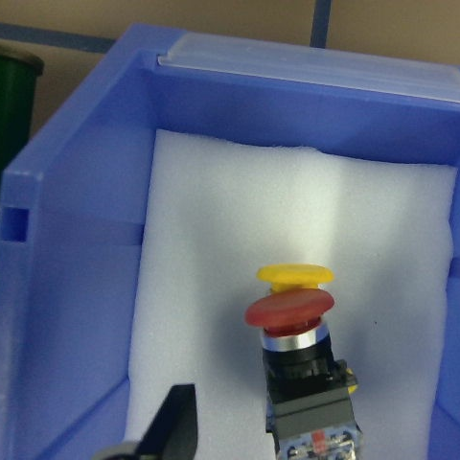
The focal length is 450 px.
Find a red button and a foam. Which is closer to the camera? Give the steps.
Red button: pixel (290, 311), depth ≈ 19.0 cm
Foam: pixel (233, 208), depth ≈ 24.6 cm
Compare the depths: 19.0 < 24.6
Closer to the camera: red button
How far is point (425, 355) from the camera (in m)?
0.25
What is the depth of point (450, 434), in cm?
23.2
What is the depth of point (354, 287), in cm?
25.0
